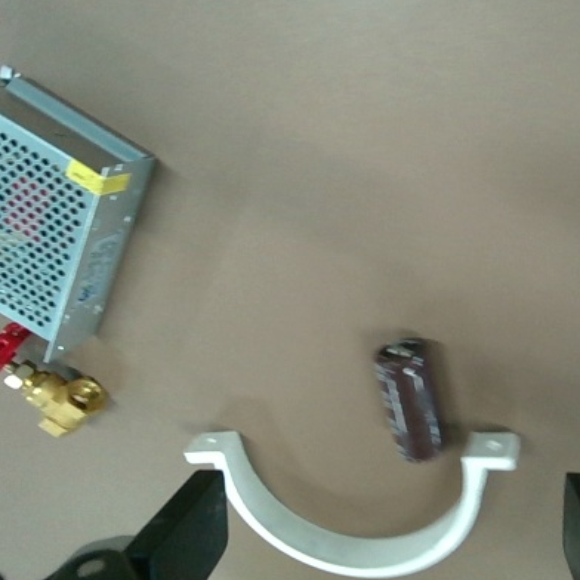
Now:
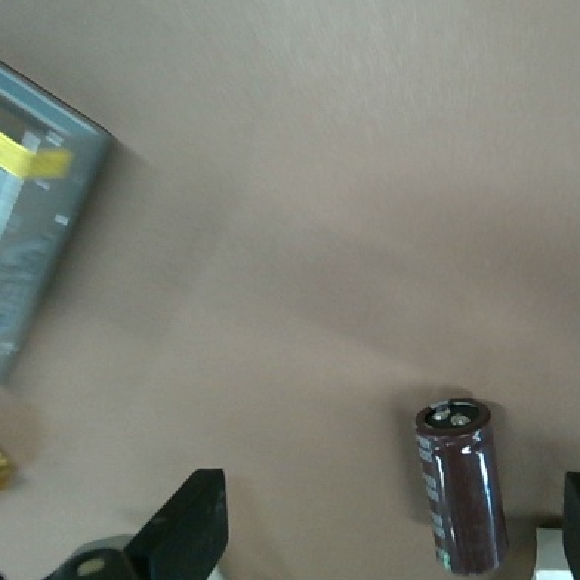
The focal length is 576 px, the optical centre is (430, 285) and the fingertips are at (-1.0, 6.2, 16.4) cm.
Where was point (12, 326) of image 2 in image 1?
[99, 293]
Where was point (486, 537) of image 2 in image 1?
[428, 435]
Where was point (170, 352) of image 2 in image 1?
[208, 309]
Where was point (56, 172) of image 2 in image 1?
[121, 187]
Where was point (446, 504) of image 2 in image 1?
[400, 412]
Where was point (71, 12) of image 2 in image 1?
[124, 73]
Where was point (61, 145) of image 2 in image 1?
[122, 169]
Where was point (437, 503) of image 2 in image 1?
[393, 411]
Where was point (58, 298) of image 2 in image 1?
[128, 273]
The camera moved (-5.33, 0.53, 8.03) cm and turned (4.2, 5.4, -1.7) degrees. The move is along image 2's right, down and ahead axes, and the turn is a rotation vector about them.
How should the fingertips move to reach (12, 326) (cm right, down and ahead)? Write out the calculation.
In image 1: (99, 293)
Lens distortion: small
Corrected for the turn = (99, 293) rotated by (-4.2, -5.4, 1.7) degrees = (20, 326)
Disparity in x = 20 - 12 = 8 px, too small to triangulate
Depth by eye ~ 23.5 cm
Right of the camera ~ -17.3 cm
Down from the camera ~ 1.7 cm
Offset = (right, down, depth) - fingertips = (-17.3, 1.7, 23.5) - (-1.0, 6.2, 16.4) = (-16.3, -4.5, 7.1) cm
Would closing now pinch that exact spot? no
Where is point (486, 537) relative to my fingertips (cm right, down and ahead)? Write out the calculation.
In image 1: (428, 435)
Lens distortion: small
Corrected for the turn = (428, 435) rotated by (-4.2, -5.4, 1.7) degrees = (368, 481)
Disparity in x = 368 - 486 = -118 px
Pixels from centre = 368 - 430 = -62 px
Depth = (focal length * move right - pixels from centre * move ahead) / disparity = (576 * (-5.33) - (-62) * 8.03) / (-118) = (-3070.08 - (-497.86)) / (-118) = -2572.22 / (-118) = 21.8 cm
Right of the camera = (x - centre x) * depth / focal length = (486 - 430) * 21.8 / 576 = 2.1 cm
Down from the camera = (y - centre y) * depth / focal length = (537 - 285) * 21.8 / 576 = 9.5 cm
Offset = (right, down, depth) - fingertips = (2.1, 9.5, 21.8) - (-1.0, 6.2, 16.4) = (3.1, 3.3, 5.4) cm
Would closing now pinch that exact spot? no
